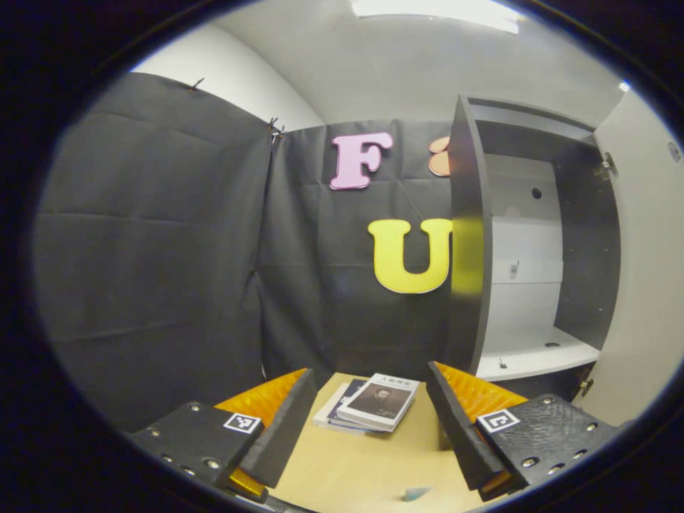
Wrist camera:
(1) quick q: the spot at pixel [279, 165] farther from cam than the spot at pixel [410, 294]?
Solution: yes
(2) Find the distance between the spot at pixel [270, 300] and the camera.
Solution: It's 106.1cm away.
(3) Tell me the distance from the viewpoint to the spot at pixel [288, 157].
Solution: The depth is 115.9cm.
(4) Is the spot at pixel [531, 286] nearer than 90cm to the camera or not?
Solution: yes
